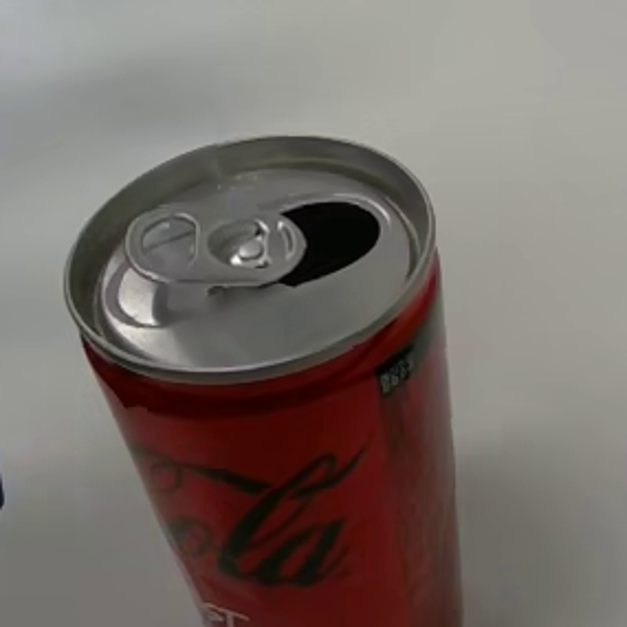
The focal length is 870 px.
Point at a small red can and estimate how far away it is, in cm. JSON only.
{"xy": [293, 471], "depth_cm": 11.1}
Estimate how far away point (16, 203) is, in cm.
32.9
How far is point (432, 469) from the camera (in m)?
0.129
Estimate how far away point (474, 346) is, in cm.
23.8
